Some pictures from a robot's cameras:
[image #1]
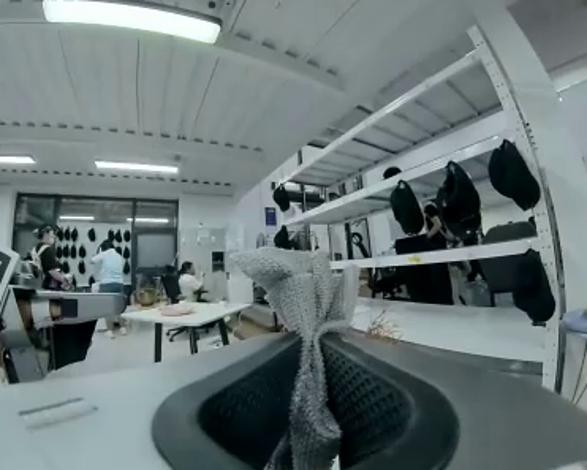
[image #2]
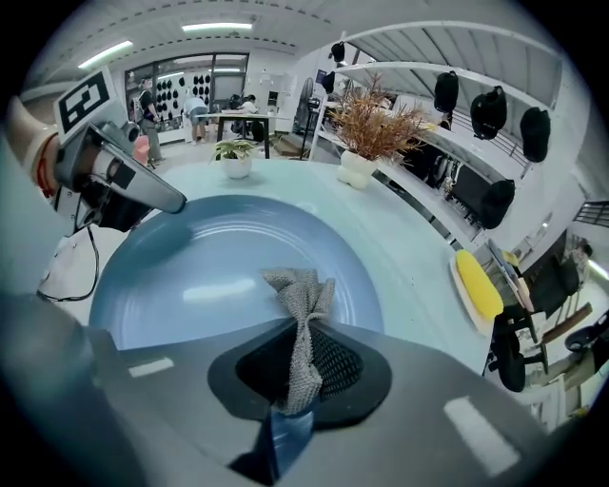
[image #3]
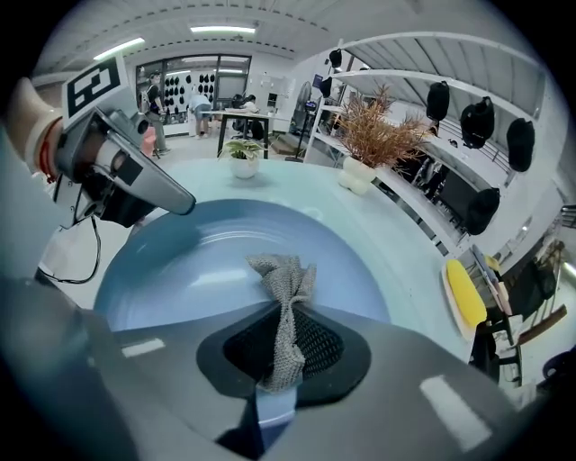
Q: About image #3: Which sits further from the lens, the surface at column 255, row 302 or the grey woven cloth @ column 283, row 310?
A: the surface at column 255, row 302
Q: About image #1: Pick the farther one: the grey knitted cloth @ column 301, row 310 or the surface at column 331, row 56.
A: the surface at column 331, row 56
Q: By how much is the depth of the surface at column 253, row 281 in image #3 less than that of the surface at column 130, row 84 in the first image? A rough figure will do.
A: 6 feet
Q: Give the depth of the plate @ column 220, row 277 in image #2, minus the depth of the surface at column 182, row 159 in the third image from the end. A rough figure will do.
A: -12 feet
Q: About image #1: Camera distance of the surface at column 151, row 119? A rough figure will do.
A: approximately 9 feet
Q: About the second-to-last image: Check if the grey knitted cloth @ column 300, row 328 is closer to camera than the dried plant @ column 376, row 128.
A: yes
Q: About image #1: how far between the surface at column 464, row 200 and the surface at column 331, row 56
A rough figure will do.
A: approximately 6 feet
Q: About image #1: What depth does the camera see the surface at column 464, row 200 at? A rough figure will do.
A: approximately 3 feet
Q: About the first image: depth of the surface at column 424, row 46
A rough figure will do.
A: approximately 5 feet
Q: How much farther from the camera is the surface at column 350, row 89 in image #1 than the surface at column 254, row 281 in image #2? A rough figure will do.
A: 7 feet
